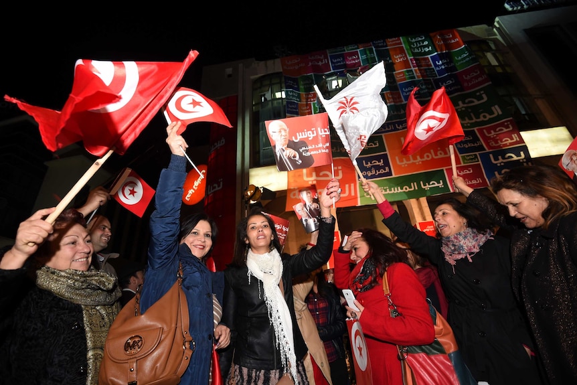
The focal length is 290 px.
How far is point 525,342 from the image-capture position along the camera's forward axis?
2268 millimetres

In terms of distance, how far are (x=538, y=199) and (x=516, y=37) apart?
35.6ft

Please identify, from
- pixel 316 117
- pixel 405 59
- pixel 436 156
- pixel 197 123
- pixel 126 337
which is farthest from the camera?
pixel 197 123

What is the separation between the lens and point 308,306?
345 cm

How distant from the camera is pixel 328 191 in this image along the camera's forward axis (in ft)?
8.75

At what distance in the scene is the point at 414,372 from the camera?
211cm

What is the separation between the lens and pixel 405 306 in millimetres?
2197

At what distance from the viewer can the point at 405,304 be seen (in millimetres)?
2201

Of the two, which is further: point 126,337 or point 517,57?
point 517,57

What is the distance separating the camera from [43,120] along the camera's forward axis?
1760mm

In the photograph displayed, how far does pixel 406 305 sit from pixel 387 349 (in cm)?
40

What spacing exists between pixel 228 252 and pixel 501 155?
259 inches

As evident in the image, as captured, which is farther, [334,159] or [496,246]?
[334,159]

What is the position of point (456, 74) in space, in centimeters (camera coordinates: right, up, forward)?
(449, 314, 779)

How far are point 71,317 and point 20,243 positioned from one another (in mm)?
581

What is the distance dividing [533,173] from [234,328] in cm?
259

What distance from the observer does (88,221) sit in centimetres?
288

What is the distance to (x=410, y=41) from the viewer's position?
8.88 m

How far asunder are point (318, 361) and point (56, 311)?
2.02 m

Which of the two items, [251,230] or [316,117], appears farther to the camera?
[316,117]

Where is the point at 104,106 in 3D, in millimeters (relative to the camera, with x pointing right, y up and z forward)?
(-1209, 562, 1917)

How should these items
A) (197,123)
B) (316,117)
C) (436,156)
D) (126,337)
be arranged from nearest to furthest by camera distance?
(126,337) → (316,117) → (436,156) → (197,123)

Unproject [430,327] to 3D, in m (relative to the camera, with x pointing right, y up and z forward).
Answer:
(1.02, -0.97, 2.11)
